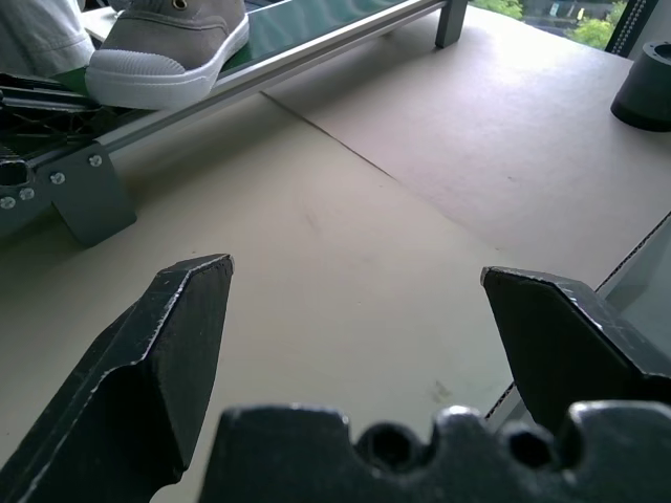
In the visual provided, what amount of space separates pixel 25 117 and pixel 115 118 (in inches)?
1.59

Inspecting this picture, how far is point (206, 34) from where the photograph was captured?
23.6 cm

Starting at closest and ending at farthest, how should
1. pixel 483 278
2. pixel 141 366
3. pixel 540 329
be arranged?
pixel 141 366 < pixel 540 329 < pixel 483 278

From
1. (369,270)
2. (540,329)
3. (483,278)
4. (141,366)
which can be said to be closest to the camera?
(141,366)

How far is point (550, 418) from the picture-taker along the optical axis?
7.3 centimetres

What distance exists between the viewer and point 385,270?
0.707 feet

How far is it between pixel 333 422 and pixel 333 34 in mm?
306

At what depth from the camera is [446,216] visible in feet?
0.796

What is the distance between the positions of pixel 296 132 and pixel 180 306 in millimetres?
267

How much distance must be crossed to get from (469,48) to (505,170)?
0.663 feet

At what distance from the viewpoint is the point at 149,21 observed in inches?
9.00

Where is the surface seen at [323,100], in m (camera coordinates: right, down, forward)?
(-0.006, -0.127, 0.347)

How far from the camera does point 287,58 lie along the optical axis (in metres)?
0.276

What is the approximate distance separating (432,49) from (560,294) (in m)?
0.400

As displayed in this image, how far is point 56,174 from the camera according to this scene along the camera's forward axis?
0.202 metres

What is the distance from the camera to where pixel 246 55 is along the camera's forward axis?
262 millimetres

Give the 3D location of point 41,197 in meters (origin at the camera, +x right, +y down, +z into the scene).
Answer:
(-0.144, -0.027, 0.204)

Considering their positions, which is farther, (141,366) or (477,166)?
(477,166)

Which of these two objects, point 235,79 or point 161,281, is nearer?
point 161,281

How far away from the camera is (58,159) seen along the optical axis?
20.0cm

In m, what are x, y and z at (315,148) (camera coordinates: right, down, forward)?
(-0.011, -0.075, 0.300)

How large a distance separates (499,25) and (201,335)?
0.497 metres

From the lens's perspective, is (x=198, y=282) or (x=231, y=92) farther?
(x=231, y=92)
